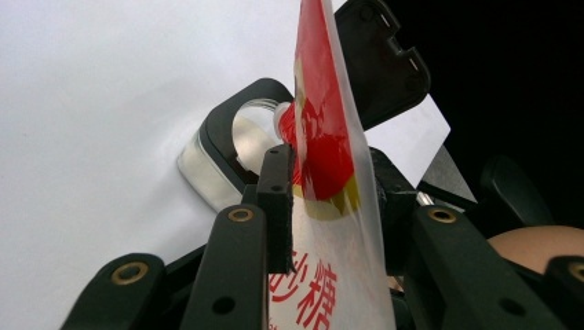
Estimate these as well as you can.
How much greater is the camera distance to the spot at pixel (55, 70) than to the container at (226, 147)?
Roughly 3.3 cm.
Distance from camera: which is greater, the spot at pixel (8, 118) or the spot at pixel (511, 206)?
The spot at pixel (511, 206).
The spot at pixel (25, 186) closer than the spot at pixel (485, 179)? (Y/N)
Y.
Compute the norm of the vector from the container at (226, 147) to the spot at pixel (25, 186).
Roughly 13.2 cm.
